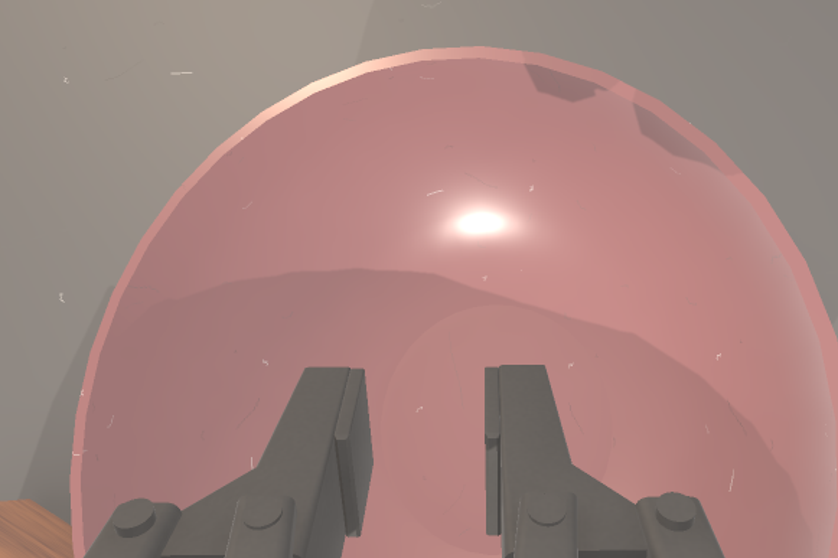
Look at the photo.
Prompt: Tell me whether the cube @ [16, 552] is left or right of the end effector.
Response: Left

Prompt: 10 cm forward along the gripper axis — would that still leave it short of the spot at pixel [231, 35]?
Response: Yep

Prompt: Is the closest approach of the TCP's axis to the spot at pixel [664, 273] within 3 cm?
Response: Nope

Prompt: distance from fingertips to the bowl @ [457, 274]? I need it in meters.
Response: Around 0.105 m

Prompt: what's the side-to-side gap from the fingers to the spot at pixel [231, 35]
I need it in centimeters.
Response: Left by 8.5 cm

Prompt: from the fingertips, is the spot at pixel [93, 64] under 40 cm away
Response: Yep

